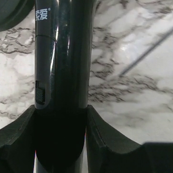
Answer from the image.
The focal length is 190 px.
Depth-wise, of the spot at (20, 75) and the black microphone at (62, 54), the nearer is the black microphone at (62, 54).
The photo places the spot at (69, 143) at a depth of 5 inches.
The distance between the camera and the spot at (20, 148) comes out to 3 inches.
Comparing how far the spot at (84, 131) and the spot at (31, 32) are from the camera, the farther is the spot at (31, 32).
